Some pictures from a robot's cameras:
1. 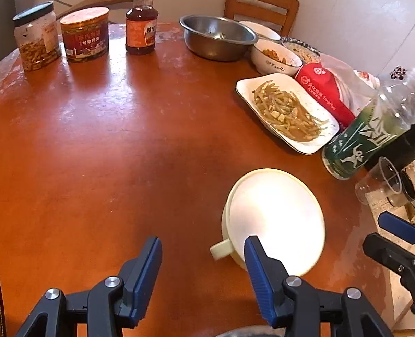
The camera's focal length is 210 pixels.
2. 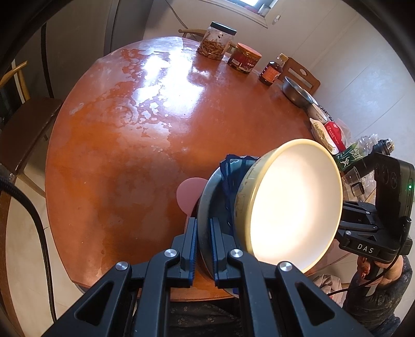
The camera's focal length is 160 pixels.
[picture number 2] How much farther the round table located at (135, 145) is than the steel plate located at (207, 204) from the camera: 7.4cm.
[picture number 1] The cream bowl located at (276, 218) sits 18.9cm from the camera.
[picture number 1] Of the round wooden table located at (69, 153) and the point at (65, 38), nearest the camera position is the round wooden table located at (69, 153).
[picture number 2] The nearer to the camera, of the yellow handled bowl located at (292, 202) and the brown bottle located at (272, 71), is the yellow handled bowl.
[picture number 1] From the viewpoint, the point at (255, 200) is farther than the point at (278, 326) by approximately 13.4cm.
